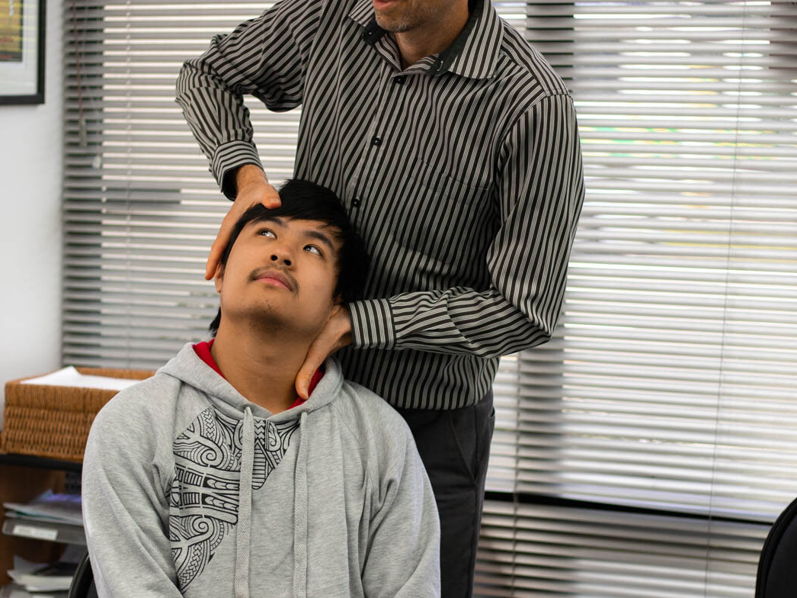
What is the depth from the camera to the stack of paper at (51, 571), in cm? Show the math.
Edge pixels: (8, 570), (84, 555)
True span parallel to the image plane ≈ 19.2 cm
Apparent span = √((84 − 8)² + (570 − 555)²) = 77 px
Focal length ≈ 1040 px
Depth = focal length × true span / apparent span = 1040 × 19.2 / 77 = 259.3 cm
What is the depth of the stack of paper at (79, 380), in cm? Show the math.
Edge pixels: (31, 378), (133, 385)
True span parallel to the image plane ≈ 25.7 cm
Apparent span = √((133 − 31)² + (385 − 378)²) = 102 px
Depth = focal length × true span / apparent span = 1040 × 25.7 / 102 = 262.0 cm
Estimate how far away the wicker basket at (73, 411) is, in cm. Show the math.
Edge pixels: (2, 449), (152, 373)
True span parallel to the image plane ≈ 40.3 cm
Apparent span = √((152 − 2)² + (449 − 373)²) = 168 px
Depth = focal length × true span / apparent span = 1040 × 40.3 / 168 = 249.5 cm
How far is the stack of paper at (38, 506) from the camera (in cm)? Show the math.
Edge pixels: (4, 504), (82, 515)
True span parallel to the image plane ≈ 19.3 cm
Apparent span = √((82 − 4)² + (515 − 504)²) = 79 px
Depth = focal length × true span / apparent span = 1040 × 19.3 / 79 = 254.1 cm
